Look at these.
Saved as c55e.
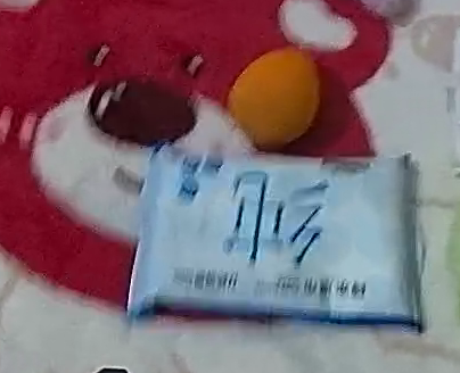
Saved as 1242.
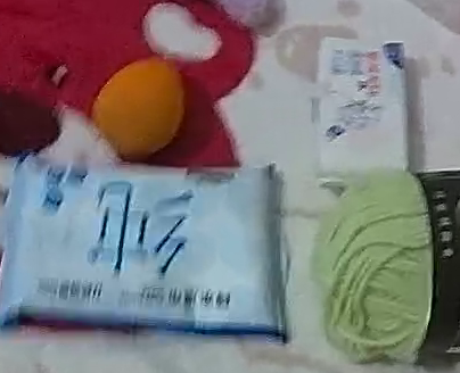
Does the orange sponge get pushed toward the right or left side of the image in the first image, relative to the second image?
Right.
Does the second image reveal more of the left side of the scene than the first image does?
No.
